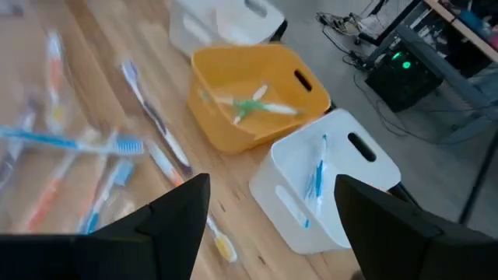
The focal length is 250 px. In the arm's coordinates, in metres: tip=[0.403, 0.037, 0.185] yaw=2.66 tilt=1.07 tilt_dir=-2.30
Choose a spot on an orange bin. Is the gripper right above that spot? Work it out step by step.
Orange bin: at (249, 93)
Where the gripper would land: (180, 269)
Offset right in the image ≈ 0.070 m
Offset up in the image ≈ 0.284 m
Image right, in the arm's axes = (cos(yaw), sin(yaw)) = (cos(2.66), sin(2.66)) = (-0.886, 0.463)
Image up, in the arm's axes = (-sin(yaw), cos(yaw)) = (-0.463, -0.886)
Move = offset right × image right + offset up × image up = 0.070 × (-0.886, 0.463) + 0.284 × (-0.463, -0.886) = (-0.194, -0.219) m
Goal = tip + move = (0.403, 0.037) + (-0.194, -0.219) = (0.209, -0.182) m
Distance to move = √((-0.194)² + (-0.219)²) = 0.293 m
Lined up (within 0.02 m)? 0.293 ≥ 0.02, so no
